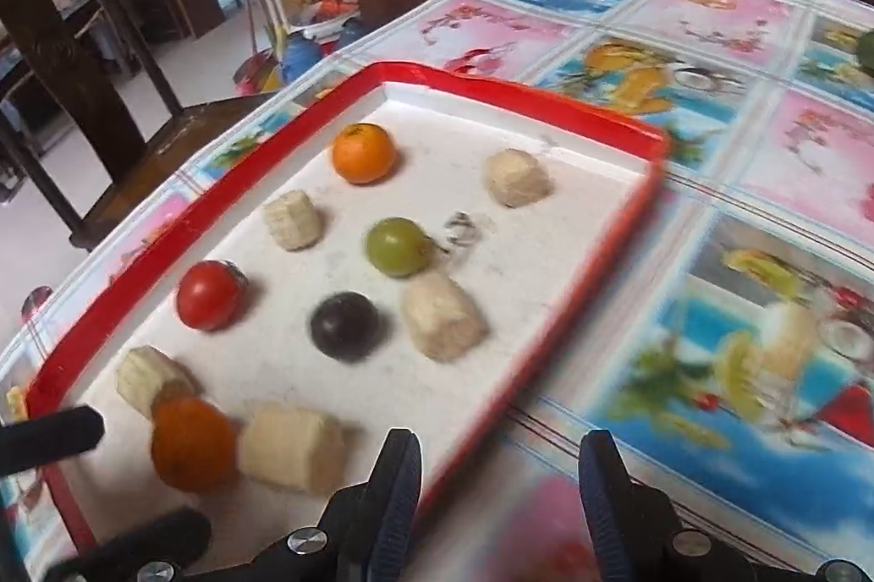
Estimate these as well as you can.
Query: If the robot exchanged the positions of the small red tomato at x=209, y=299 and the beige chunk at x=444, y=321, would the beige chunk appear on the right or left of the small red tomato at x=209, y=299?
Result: left
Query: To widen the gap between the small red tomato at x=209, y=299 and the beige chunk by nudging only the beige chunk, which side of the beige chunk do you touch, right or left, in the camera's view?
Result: left
